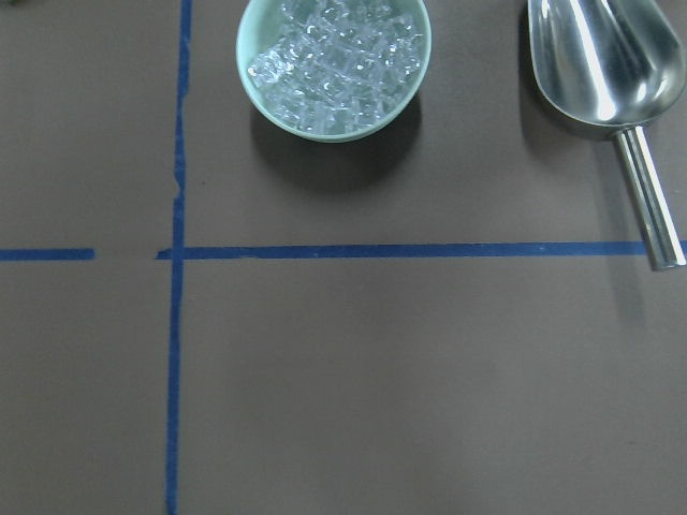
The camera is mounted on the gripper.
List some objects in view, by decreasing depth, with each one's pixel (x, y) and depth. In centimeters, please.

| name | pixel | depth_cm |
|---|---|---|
| light green bowl | [260, 23] | 36.8 |
| metal scoop | [614, 67] | 35.1 |

